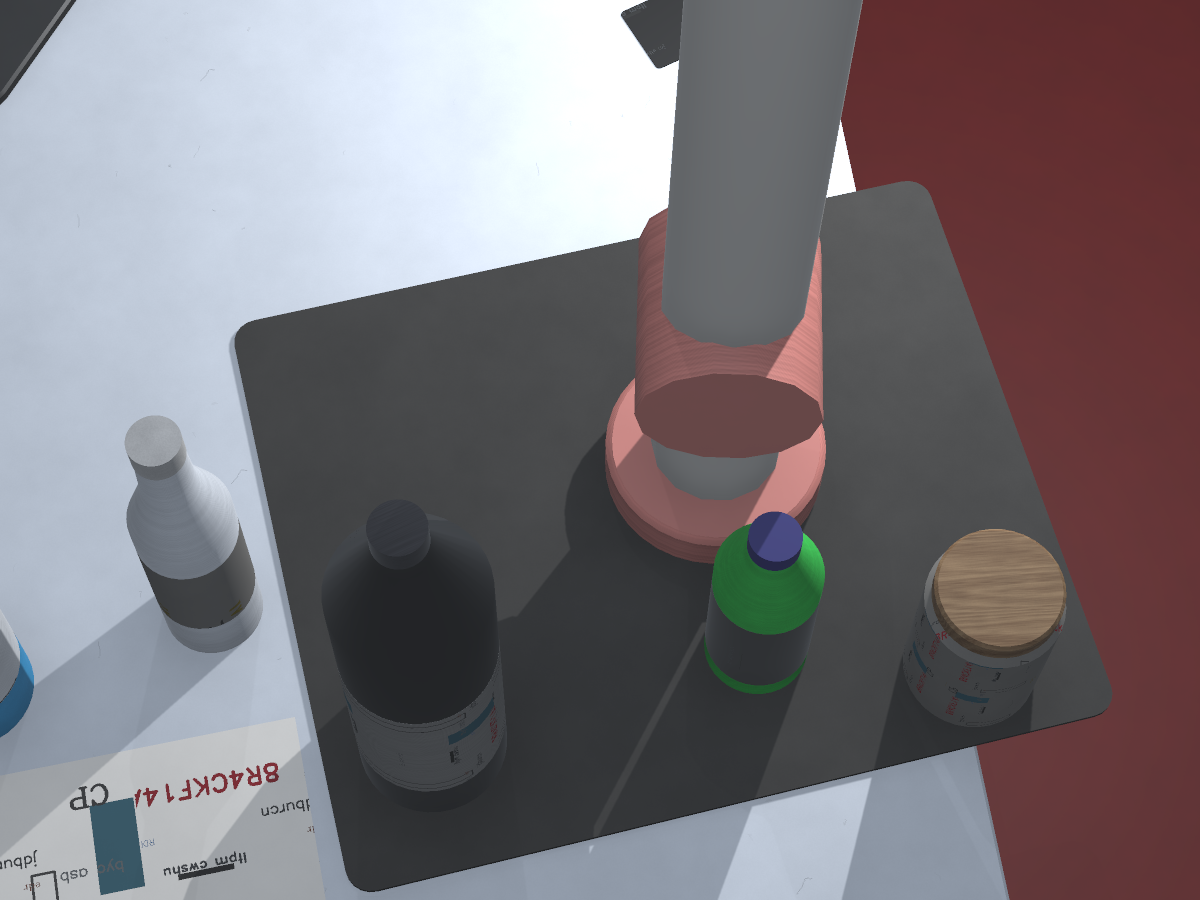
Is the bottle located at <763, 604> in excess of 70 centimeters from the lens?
Yep.
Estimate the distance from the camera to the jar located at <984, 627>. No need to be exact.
~132 centimeters.
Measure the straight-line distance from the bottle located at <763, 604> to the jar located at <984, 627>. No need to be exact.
~12 centimeters.
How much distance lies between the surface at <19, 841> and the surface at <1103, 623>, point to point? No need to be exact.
~112 centimeters.
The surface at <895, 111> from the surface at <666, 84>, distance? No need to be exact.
~84 centimeters.
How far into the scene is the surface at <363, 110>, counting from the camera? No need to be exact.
~162 centimeters.
